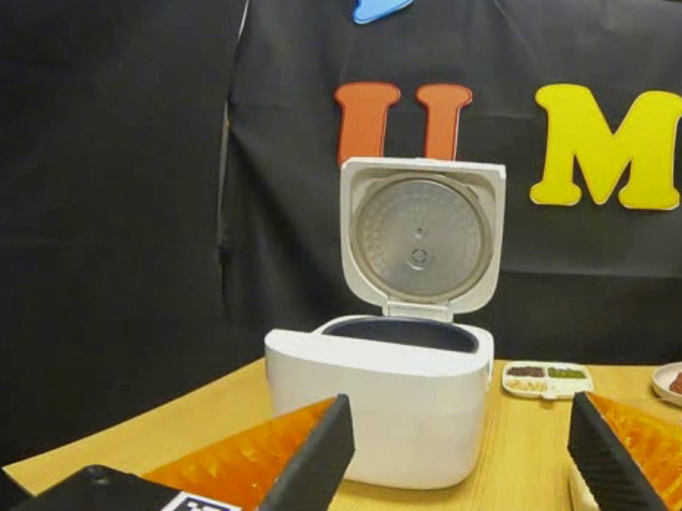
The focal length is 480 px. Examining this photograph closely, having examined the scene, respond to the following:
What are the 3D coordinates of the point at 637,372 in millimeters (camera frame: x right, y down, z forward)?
(524, 267, 721)

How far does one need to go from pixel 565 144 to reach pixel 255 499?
97.2 centimetres

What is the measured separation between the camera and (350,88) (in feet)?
3.359

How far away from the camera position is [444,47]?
0.940 meters

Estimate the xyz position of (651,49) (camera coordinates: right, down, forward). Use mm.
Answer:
(659, -517, 769)

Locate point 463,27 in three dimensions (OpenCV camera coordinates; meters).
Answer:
(0.250, -0.585, 0.918)

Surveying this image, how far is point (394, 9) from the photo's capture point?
0.968m

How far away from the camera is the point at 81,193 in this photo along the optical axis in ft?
2.744

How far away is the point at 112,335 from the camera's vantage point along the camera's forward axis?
0.923m

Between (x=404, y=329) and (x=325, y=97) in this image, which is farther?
(x=325, y=97)

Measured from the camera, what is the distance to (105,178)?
2.868 ft

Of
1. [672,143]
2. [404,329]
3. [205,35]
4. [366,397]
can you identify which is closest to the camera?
[366,397]

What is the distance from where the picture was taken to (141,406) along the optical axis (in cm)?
98.0

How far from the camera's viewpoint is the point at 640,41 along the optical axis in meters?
0.776

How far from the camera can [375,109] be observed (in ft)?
3.311

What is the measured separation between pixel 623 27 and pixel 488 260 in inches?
29.14

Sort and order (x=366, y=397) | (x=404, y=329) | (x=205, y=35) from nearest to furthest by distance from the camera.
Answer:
1. (x=366, y=397)
2. (x=404, y=329)
3. (x=205, y=35)

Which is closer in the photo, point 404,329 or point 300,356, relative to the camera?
point 300,356

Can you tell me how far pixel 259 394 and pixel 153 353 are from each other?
18.22 inches

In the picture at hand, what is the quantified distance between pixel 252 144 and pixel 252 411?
738 mm

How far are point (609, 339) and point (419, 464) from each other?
690mm

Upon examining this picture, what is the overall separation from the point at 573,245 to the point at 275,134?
743mm
